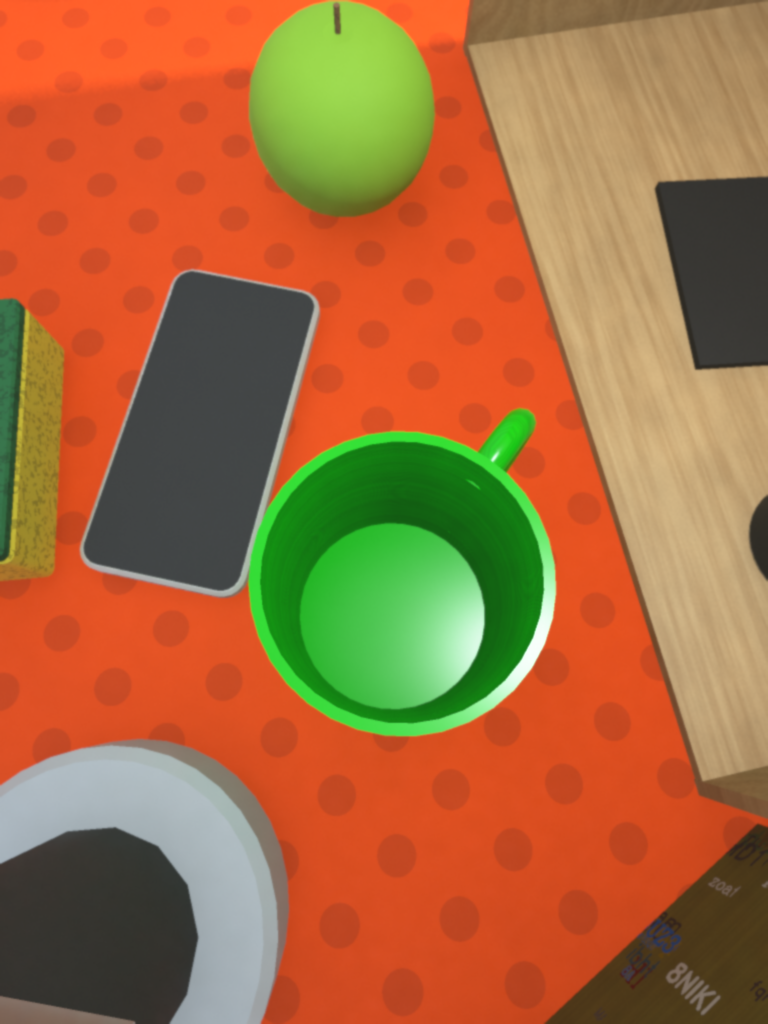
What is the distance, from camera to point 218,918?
0.198 metres

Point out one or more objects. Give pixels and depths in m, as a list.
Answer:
- phone [203,435]: 0.270 m

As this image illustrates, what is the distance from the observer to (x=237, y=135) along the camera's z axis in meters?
0.322

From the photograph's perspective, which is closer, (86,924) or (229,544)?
(86,924)

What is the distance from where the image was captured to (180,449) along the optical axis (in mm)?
268

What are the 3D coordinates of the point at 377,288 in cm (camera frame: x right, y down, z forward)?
(-0.3, -10.6, 29.9)

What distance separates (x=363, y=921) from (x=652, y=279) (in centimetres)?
29.9

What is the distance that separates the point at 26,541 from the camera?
240 mm

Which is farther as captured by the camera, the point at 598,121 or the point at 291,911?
the point at 598,121

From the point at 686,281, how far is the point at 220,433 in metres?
0.223

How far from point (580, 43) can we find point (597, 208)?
4.11 inches

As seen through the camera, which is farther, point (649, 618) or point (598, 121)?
point (598, 121)

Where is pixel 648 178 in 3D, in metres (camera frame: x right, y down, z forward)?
(0.131, -0.165, 0.312)

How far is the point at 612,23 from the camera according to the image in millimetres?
338

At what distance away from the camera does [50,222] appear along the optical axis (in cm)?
30.6

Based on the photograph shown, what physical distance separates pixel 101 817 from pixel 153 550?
3.86 inches

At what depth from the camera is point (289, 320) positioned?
285mm

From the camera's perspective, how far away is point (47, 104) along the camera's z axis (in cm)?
32.5
